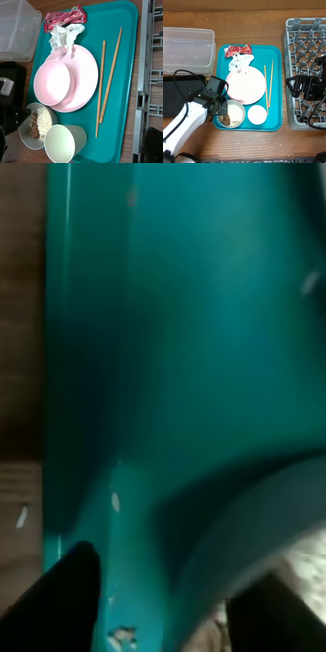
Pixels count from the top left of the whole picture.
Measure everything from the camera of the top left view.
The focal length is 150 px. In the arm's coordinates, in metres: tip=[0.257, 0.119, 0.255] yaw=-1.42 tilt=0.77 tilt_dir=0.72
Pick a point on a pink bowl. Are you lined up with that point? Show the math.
Pink bowl: at (51, 83)
Where the gripper would land if lowered straight down: (129, 117)
Error right in the picture ~ -0.204 m
Error up in the picture ~ 0.091 m
Picture right, in the arm's axes = (cos(yaw), sin(yaw)) = (cos(-1.42), sin(-1.42)) = (0.150, -0.989)
Picture up, in the arm's axes = (-sin(yaw), cos(yaw)) = (0.989, 0.150)
Move = error right * picture right + error up * picture up = -0.204 * (0.150, -0.989) + 0.091 * (0.989, 0.150) = (0.059, 0.215) m
New position = tip + move = (0.257, 0.119) + (0.059, 0.215) = (0.316, 0.334) m
Length of the move = sqrt(0.059**2 + 0.215**2) = 0.223 m
Lined up (within 0.02 m)? 0.223 >= 0.02, so no
